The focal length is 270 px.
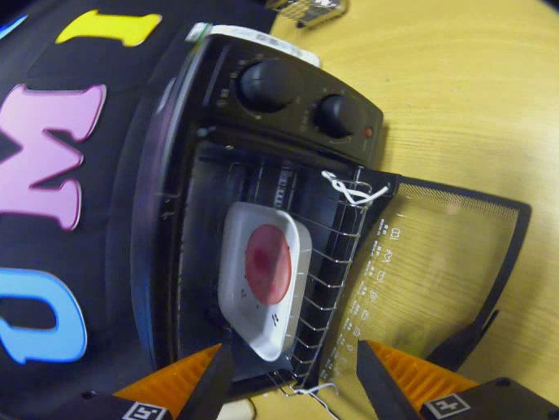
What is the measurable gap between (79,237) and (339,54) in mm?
649

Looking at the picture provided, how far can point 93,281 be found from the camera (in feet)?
1.658

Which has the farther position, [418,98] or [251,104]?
[418,98]

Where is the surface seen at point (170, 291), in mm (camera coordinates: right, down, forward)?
(-68, 56, 147)

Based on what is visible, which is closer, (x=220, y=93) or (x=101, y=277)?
(x=220, y=93)

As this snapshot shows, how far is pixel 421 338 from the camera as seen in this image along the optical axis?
185mm

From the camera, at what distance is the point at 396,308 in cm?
21.0

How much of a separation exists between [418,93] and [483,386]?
27.3 cm

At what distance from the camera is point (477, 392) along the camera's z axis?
51 millimetres

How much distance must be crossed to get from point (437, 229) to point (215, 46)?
8.78 inches

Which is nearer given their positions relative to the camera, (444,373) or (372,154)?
(444,373)

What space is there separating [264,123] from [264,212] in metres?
0.101

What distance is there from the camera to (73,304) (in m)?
0.471

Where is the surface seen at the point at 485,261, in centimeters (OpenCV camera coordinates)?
(15.6, 4.0, 15.4)

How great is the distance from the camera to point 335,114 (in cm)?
17.0

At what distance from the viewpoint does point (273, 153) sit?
0.172 meters

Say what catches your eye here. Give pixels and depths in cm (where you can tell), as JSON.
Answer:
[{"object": "wire rack", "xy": [328, 285]}, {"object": "tabletop", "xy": [539, 138]}, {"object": "white tie", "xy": [353, 194]}, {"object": "oven", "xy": [223, 179]}, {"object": "white tray", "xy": [263, 289], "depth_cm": 22.8}]

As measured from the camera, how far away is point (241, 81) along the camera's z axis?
139 millimetres
